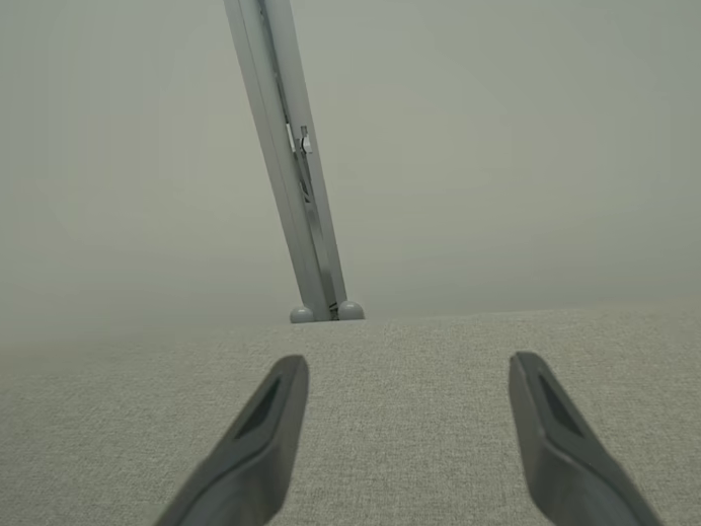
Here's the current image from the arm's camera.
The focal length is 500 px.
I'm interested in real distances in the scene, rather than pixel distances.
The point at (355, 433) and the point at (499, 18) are 0.51 m apart.
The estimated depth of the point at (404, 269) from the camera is 0.75 m.
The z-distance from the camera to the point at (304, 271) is 0.79 m.
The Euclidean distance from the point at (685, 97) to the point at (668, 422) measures 0.46 m.
